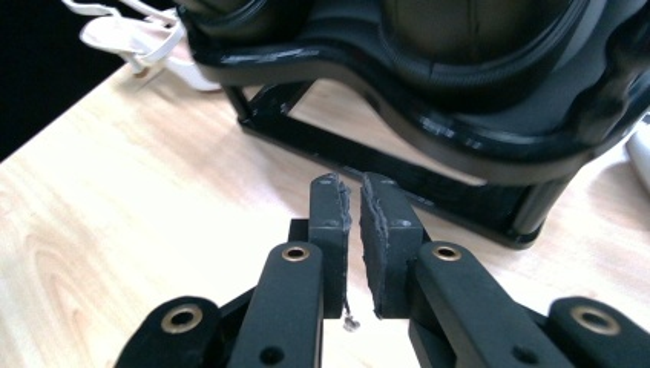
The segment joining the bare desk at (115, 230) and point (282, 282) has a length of 30.1 cm.
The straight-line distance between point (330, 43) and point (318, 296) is 16.3 cm.
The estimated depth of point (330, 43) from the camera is 18.9 cm.
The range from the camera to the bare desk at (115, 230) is 30.2 cm.
